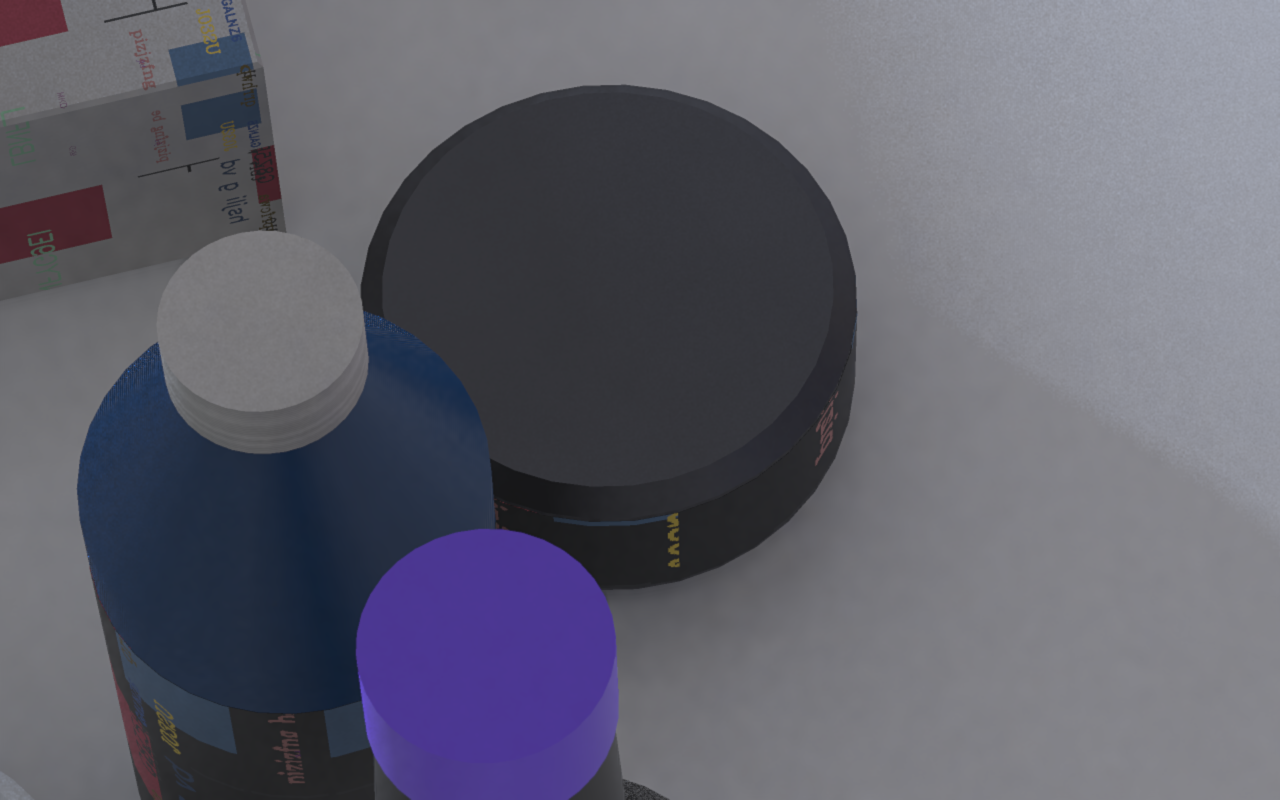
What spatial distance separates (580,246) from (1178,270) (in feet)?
0.366

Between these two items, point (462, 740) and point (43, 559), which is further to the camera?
point (43, 559)

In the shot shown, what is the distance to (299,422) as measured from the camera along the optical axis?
859 mm

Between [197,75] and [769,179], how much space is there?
10.0cm

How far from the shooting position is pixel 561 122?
1.027 m

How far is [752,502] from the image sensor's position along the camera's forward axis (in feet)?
3.301

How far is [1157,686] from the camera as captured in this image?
1.013 meters

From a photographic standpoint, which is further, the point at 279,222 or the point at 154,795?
the point at 279,222

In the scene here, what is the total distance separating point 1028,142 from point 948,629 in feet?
0.322

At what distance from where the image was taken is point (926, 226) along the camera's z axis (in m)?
1.056

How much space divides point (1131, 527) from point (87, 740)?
0.183 metres

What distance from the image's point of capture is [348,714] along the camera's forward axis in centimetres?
90.8

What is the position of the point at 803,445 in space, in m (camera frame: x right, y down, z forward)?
(0.028, 0.008, 1.006)

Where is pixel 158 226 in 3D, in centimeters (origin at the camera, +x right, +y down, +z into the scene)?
(-8.5, -3.0, 104.3)

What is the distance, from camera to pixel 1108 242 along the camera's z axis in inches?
41.50

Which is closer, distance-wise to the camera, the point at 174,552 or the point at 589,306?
the point at 174,552

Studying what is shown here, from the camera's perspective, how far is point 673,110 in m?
1.028
